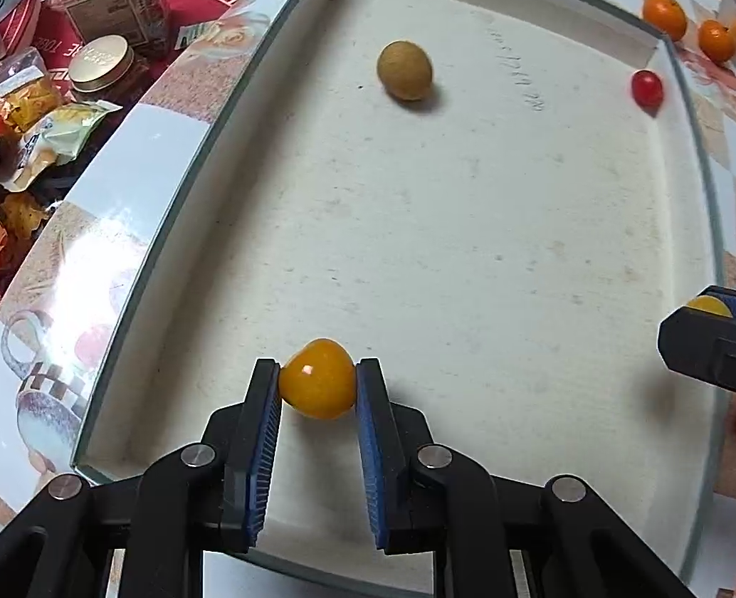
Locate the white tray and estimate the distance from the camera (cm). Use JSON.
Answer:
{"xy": [458, 215], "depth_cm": 16.8}

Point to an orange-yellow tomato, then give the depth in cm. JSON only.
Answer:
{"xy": [319, 389], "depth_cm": 11.2}

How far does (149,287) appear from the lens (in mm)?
123

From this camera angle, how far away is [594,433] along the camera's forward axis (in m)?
0.149

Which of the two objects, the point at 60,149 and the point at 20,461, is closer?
the point at 20,461

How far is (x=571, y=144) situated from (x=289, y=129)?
0.133 metres

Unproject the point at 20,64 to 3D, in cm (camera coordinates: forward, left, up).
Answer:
(32.3, 38.4, 25.7)

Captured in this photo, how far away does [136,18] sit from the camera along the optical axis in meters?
0.358

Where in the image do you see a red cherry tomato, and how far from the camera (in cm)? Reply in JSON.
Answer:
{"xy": [646, 88], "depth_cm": 19.2}

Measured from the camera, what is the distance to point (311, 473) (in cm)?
13.7

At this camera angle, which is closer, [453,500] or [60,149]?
[453,500]

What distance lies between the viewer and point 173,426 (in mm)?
137

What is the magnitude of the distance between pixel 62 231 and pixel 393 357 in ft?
0.490

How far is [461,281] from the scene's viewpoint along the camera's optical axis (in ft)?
0.526

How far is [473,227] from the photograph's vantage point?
0.167m

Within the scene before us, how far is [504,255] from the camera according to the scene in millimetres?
165

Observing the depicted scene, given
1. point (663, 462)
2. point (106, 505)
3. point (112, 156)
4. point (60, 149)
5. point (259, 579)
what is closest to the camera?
point (106, 505)

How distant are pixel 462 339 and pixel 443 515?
8.8cm

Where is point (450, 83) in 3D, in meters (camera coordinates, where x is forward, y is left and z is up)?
(0.190, -0.042, 0.101)

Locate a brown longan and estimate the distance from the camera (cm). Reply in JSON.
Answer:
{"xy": [406, 70], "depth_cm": 16.5}

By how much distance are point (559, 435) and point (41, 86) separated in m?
0.499
